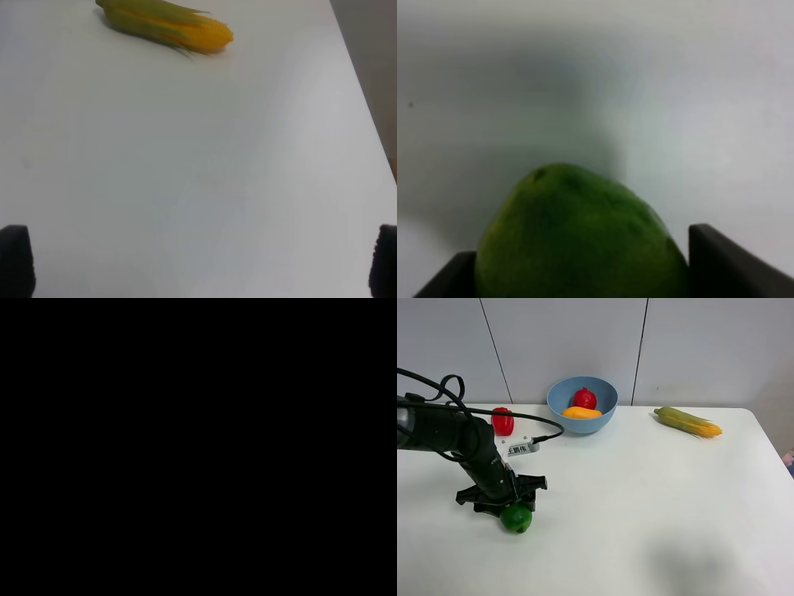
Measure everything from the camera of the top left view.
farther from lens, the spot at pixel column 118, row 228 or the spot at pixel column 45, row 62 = the spot at pixel column 45, row 62
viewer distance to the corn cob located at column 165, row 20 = 45.9 cm
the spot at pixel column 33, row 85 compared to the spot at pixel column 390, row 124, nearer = the spot at pixel column 33, row 85
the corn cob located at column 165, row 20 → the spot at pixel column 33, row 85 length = 19.2 cm
